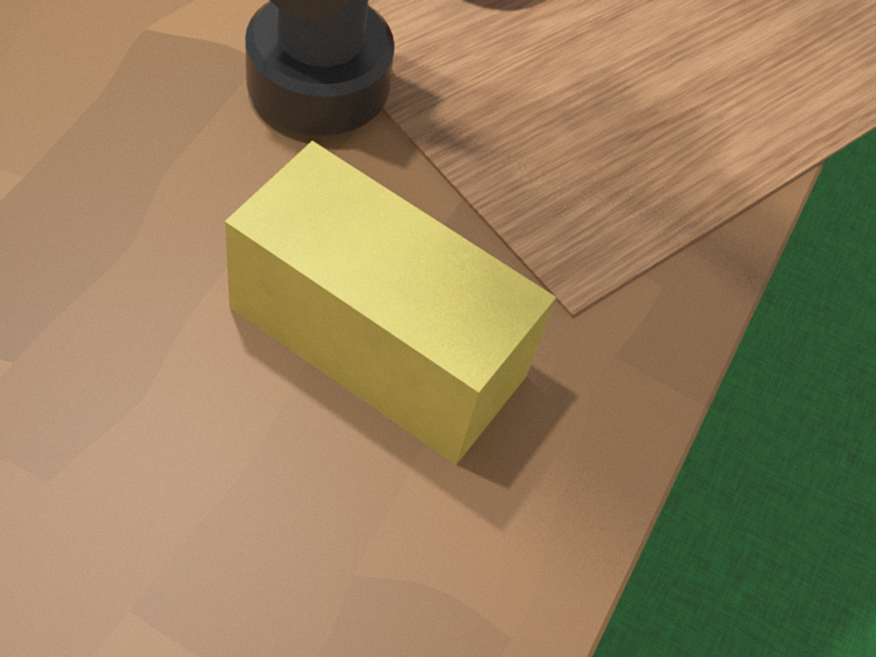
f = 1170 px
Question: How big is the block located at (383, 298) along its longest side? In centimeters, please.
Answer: 13.6

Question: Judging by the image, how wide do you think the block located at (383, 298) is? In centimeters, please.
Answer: 8.2

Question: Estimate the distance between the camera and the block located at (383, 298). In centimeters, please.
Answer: 45.4

